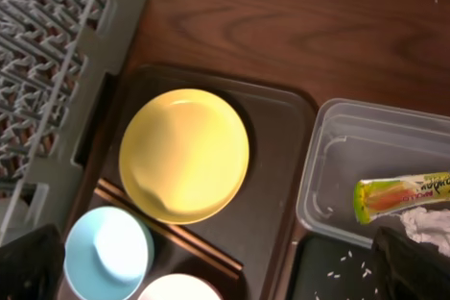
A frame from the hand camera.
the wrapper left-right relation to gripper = right
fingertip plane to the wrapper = 216 mm
